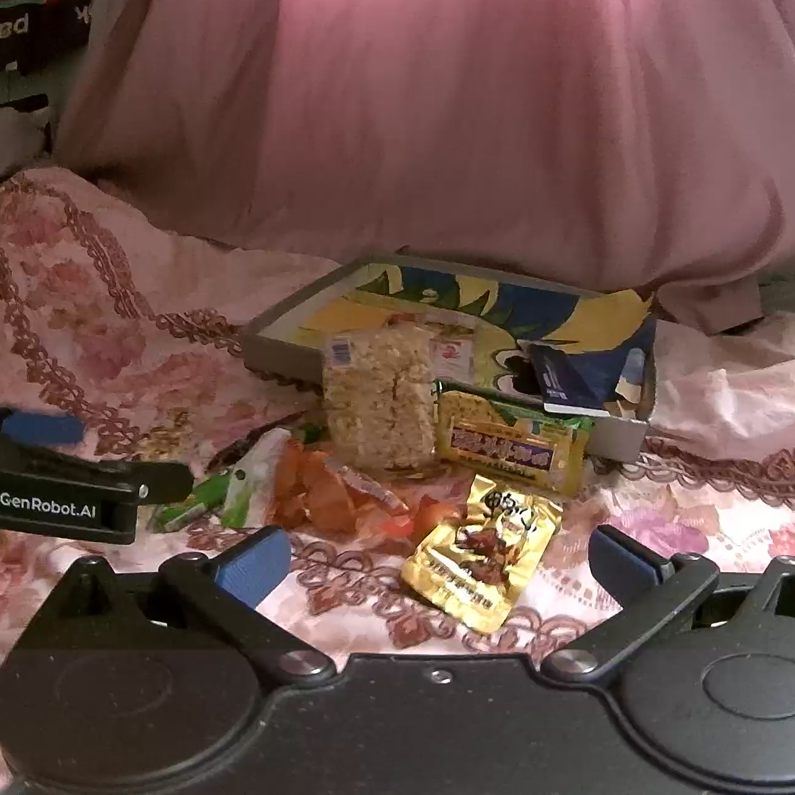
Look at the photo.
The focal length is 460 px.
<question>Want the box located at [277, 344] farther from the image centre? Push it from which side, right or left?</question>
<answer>Right.</answer>
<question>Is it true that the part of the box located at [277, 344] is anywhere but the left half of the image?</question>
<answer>No.</answer>
